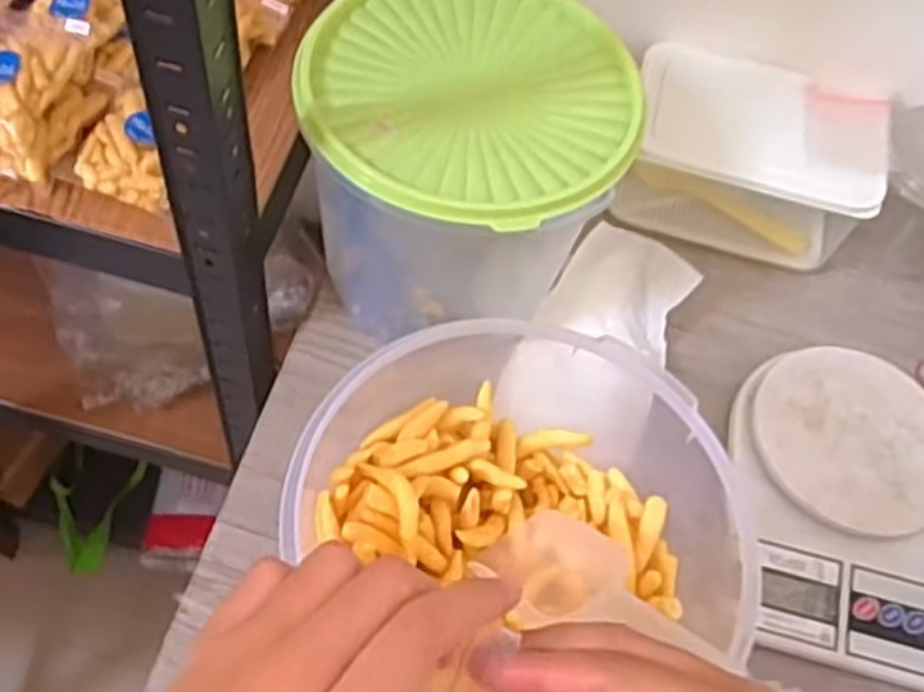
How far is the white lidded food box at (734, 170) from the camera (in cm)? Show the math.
Opposite edges: (643, 133), (887, 194)
True size ~ 19.7 cm
Apparent size = sqrt((887 - 643)**2 + (194 - 133)**2) = 252 px
Focal length ~ 900 px
Depth = focal length * true size / apparent size = 900 * 19.7 / 252 = 70.4 cm
